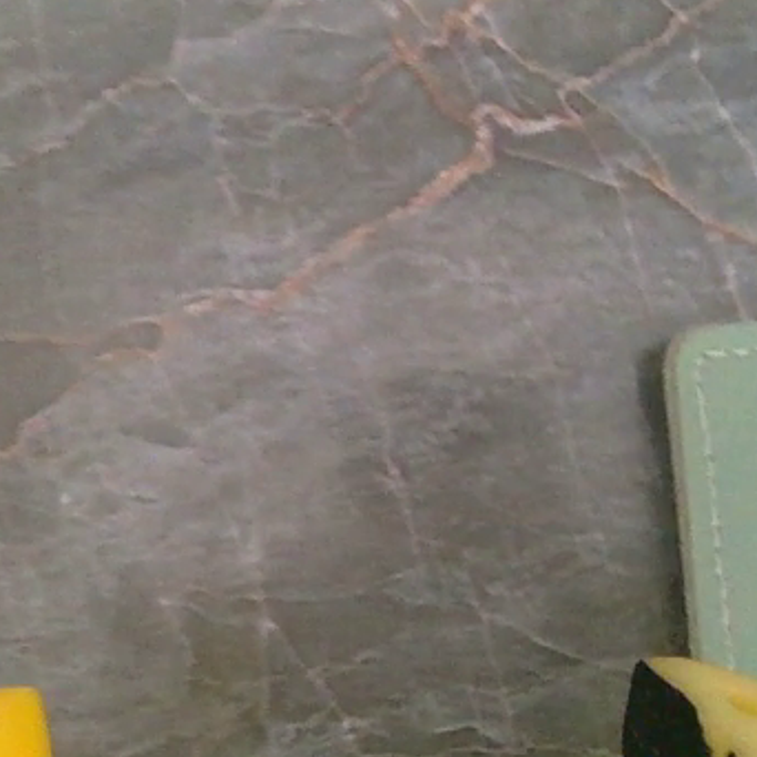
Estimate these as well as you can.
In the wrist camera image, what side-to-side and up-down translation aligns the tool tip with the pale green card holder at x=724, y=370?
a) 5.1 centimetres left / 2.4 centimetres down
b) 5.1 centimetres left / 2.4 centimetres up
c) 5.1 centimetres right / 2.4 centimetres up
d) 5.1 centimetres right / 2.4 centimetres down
c
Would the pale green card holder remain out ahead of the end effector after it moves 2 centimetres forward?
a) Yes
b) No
a
